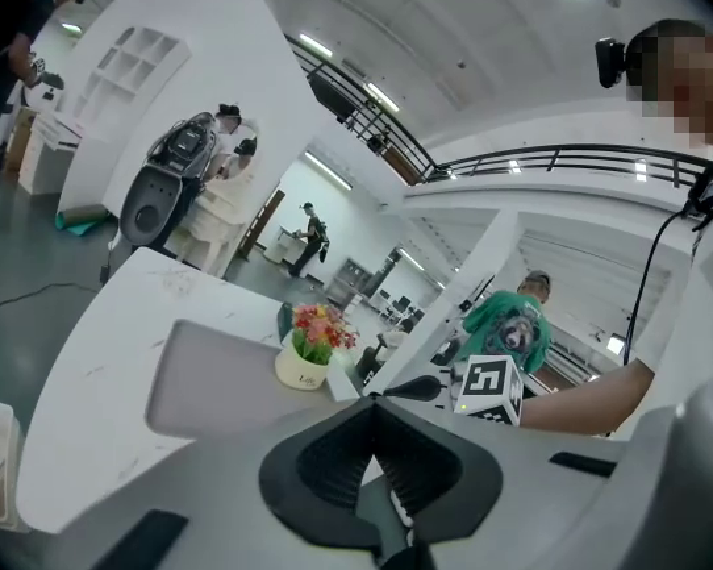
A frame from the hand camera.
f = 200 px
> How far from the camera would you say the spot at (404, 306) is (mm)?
approximately 6042mm
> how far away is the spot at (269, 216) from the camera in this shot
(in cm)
approximately 314.7cm
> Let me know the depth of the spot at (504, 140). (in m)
approximately 2.959m
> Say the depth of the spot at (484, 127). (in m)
approximately 3.112m
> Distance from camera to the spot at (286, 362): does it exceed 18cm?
yes
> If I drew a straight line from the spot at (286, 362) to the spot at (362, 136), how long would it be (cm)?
approximately 405.8cm
